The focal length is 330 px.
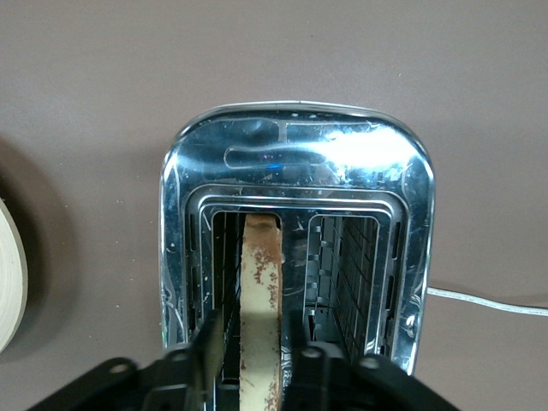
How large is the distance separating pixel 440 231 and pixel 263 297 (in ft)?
0.920

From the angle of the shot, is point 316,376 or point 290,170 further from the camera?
point 290,170

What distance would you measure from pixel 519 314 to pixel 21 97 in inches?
23.43

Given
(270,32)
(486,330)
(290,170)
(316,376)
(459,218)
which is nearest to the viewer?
(316,376)

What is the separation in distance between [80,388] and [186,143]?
0.373 feet

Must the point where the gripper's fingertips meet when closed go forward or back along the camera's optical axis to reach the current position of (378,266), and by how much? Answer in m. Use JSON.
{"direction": "forward", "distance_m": 0.023}

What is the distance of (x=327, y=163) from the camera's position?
167 millimetres

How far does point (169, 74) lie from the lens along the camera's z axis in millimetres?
332

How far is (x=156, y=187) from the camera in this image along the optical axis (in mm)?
359

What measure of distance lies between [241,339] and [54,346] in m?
0.381

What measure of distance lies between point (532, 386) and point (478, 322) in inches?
4.43

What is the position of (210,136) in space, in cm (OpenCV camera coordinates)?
(-3.3, -3.6, 16.9)

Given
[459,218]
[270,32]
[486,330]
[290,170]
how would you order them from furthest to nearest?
1. [486,330]
2. [459,218]
3. [270,32]
4. [290,170]

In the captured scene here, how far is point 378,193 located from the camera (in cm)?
17.0

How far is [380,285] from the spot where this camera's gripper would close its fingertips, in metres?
0.076

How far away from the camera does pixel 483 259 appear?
36.5 centimetres

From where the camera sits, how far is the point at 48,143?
351 mm

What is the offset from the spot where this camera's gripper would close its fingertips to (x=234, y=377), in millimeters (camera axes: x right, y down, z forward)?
(-16, 51, 50)

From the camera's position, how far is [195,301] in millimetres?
189

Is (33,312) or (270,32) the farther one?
(33,312)

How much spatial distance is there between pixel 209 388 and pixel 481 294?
1.169 feet

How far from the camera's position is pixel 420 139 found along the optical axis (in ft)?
1.114

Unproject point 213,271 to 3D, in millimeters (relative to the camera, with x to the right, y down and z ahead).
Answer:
(-35, 36, 186)

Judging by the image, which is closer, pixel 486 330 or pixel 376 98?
pixel 376 98

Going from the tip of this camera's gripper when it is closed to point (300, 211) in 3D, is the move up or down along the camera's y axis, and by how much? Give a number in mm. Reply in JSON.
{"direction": "up", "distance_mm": 58}

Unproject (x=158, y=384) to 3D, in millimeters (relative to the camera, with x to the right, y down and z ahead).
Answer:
(-35, 53, 98)

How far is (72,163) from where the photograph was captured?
35.5cm
